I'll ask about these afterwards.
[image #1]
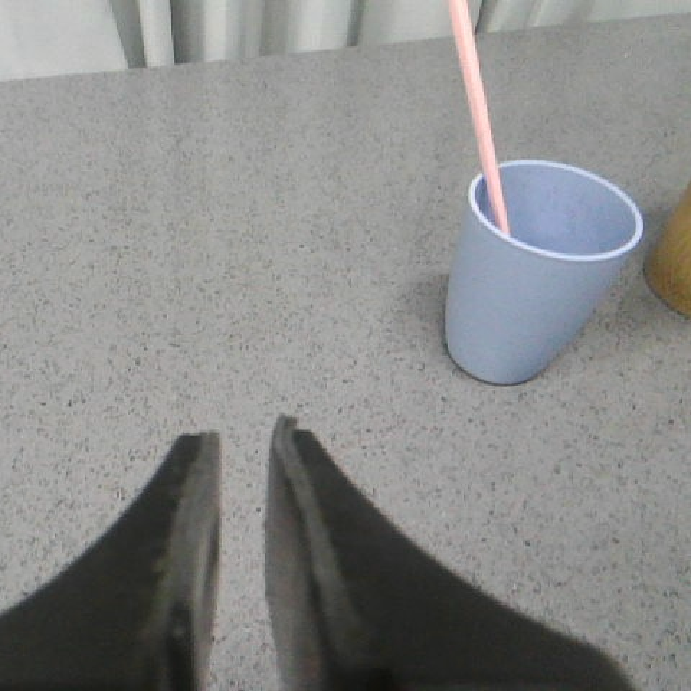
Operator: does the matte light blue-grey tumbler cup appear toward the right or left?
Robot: right
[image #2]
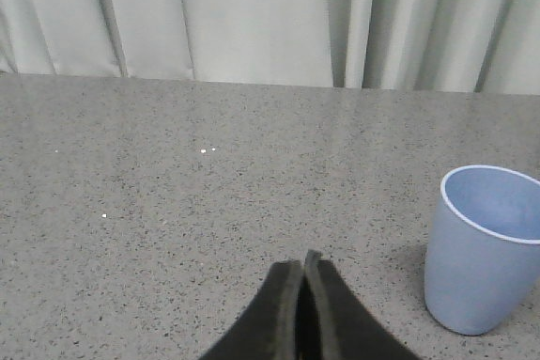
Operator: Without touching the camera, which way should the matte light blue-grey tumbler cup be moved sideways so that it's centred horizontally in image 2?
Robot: left
